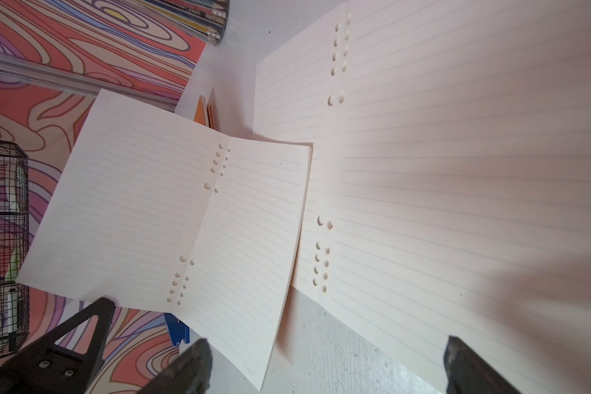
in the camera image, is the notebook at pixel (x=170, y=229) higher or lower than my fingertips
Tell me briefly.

The notebook at pixel (x=170, y=229) is higher in the camera image.

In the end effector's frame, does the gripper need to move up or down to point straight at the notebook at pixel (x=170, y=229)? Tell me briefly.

It's down in the gripper's frame.

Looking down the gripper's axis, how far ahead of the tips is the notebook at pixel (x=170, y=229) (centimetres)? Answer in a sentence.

The remaining forward travel before the fingers are even with the notebook at pixel (x=170, y=229) is 19.2 cm.

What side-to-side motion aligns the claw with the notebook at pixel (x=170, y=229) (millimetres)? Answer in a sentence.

Laterally, the notebook at pixel (x=170, y=229) lies away from the gripper tips by 199 mm left.

